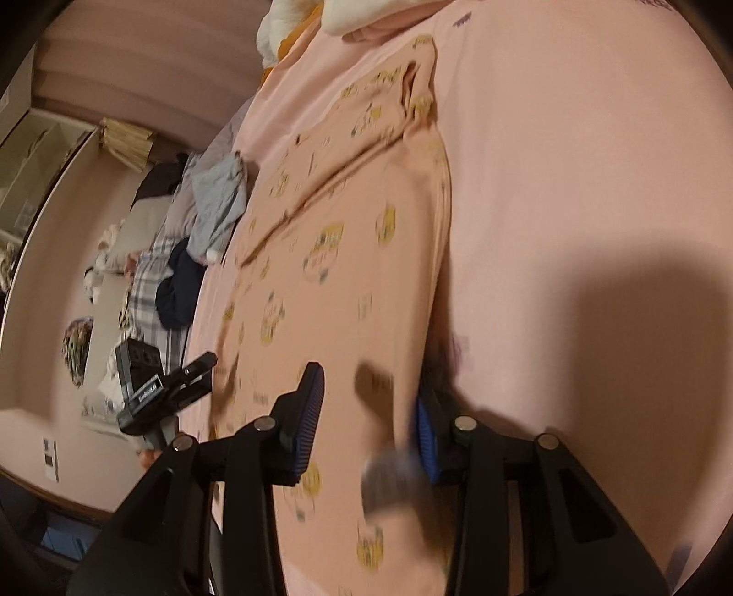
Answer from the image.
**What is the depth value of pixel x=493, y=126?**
approx. 11.0 centimeters

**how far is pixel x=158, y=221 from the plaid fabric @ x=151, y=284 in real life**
approx. 45.2 centimeters

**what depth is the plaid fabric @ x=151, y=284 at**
approx. 79.7 centimeters

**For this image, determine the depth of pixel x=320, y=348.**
approx. 16.9 centimeters

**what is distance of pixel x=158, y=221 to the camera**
approx. 103.0 centimeters

